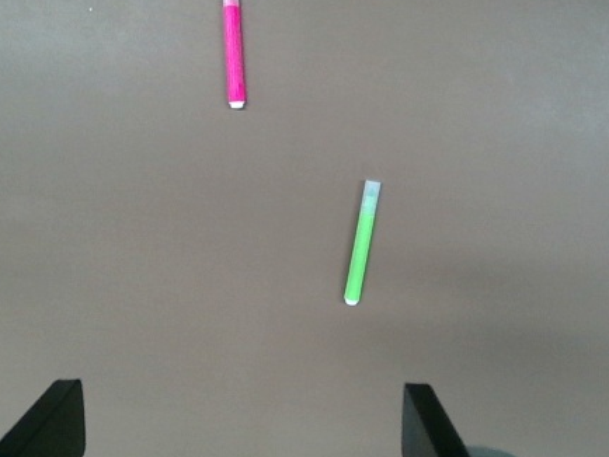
> Tell me the distance from the camera to the spot at pixel x=192, y=412. In m, please.
About 0.611 m.
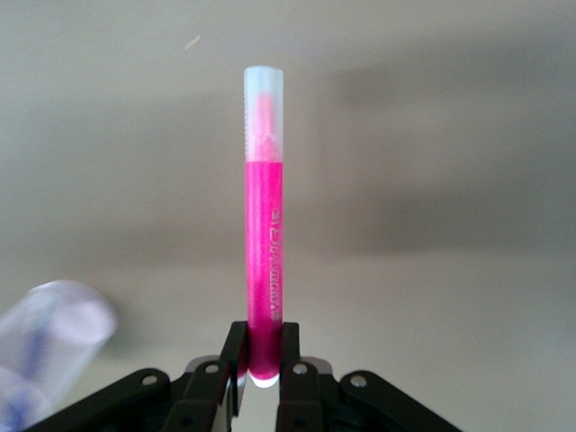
> Tell me the distance from the camera to the spot at pixel x=118, y=371. In m, please.
About 0.380 m.
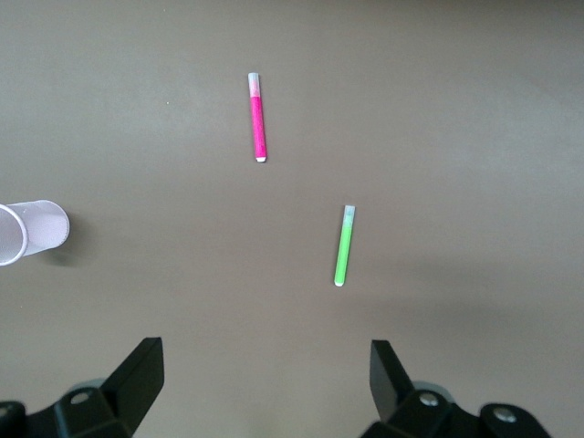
> Tell me the distance from the camera to the spot at pixel x=140, y=353. In m, please.
About 0.133 m.
